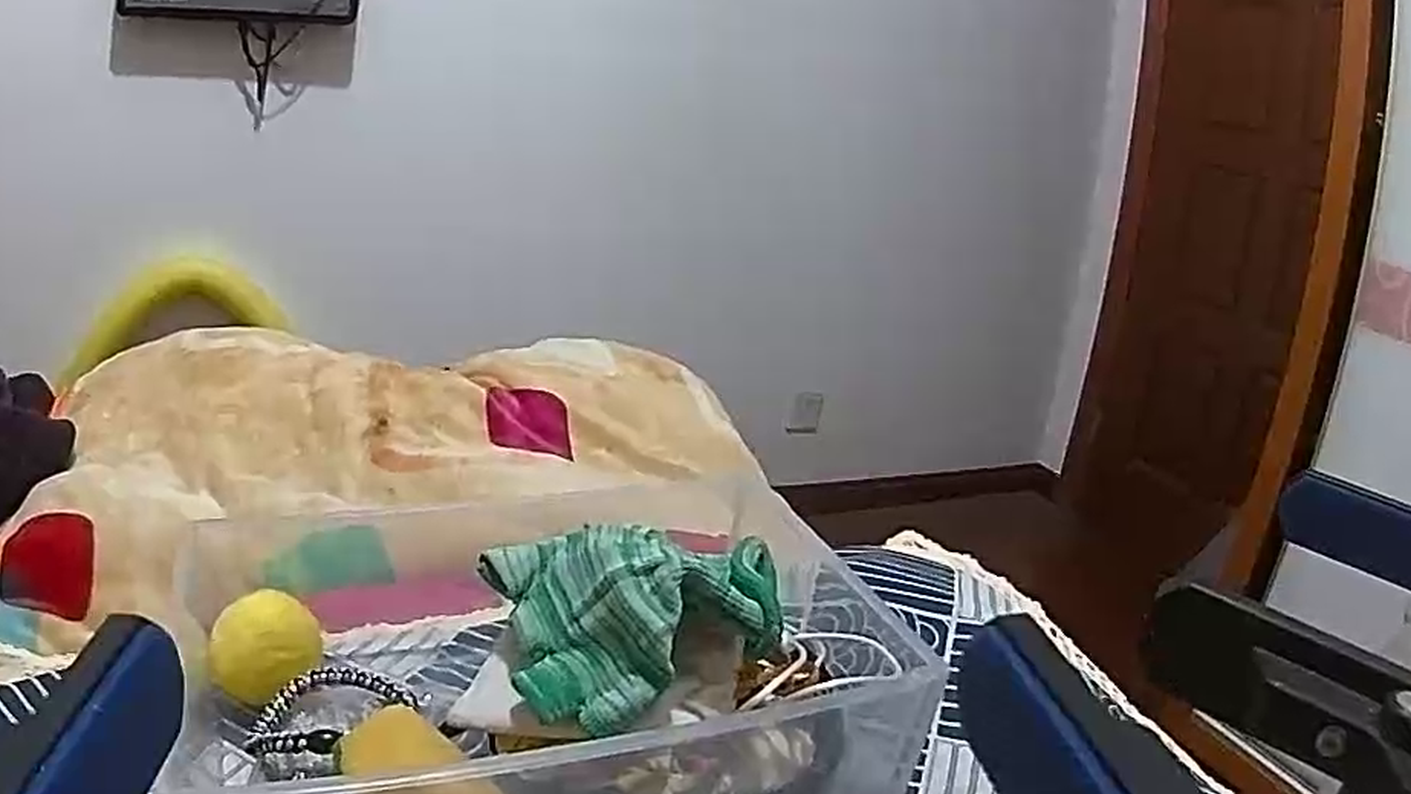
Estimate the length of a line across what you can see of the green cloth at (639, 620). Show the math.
True size ≈ 9.1 cm
Edge pixels: (517, 650), (779, 587)
Size in the image = √((779 − 517)² + (650 − 587)²) = 269 px
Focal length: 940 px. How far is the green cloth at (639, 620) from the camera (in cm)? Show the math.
Distance = focal length × true size / size in the image = 940 × 9.1 / 269 = 31.8 cm
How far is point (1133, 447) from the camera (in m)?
2.122
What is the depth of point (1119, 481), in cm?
215.8
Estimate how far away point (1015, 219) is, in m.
2.124
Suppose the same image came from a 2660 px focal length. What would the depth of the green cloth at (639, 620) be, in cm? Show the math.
Distance = focal length × true size / size in the image = 2660 × 9.1 / 269 = 90.0 cm
